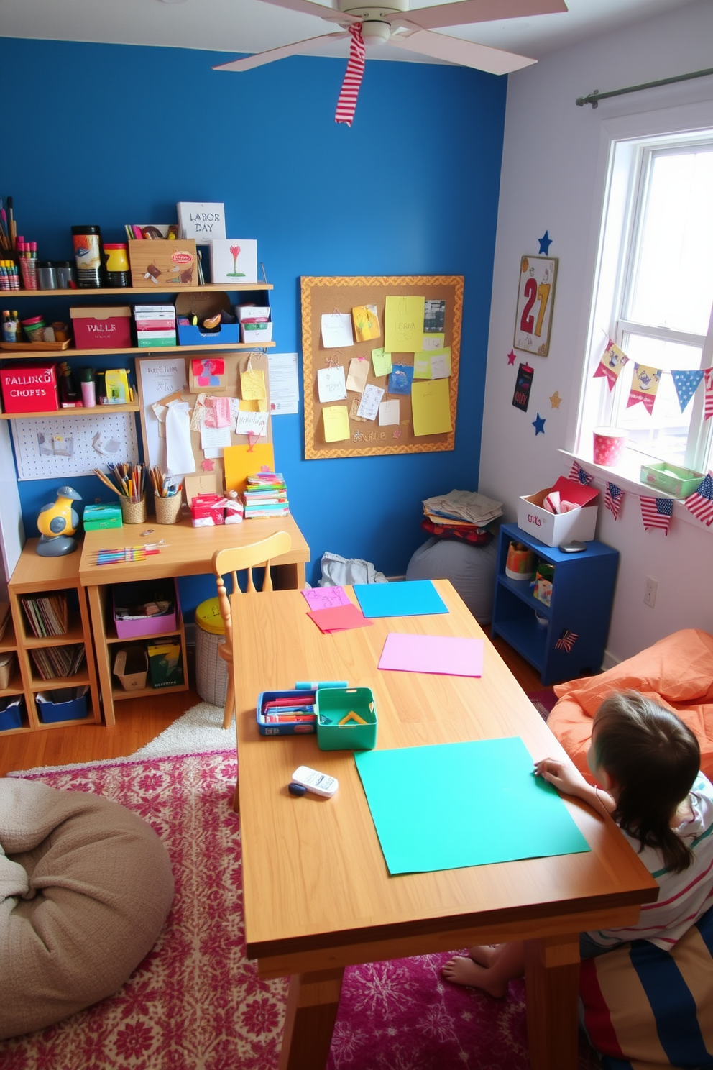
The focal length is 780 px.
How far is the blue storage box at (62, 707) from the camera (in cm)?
307.4
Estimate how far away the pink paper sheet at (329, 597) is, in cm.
237.3
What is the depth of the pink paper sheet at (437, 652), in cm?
208.4
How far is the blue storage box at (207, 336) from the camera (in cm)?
318.4
